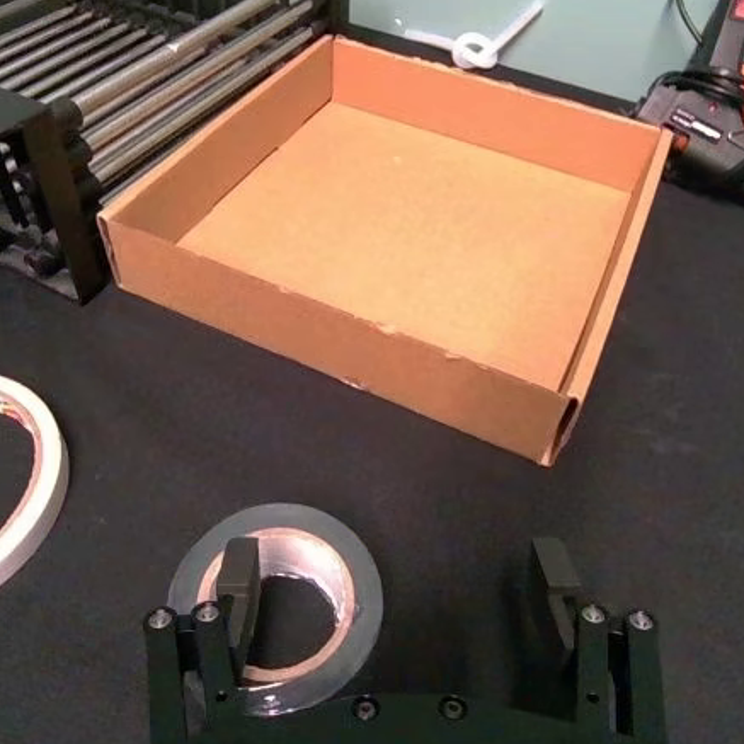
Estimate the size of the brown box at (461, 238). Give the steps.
True size ~ 19.9 cm
Edges: (202, 131), (617, 303)
Size in the image = sqrt((617 - 202)**2 + (303 - 131)**2) = 449 px
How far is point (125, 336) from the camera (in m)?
0.279
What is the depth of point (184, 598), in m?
0.188
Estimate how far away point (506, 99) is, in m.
0.369
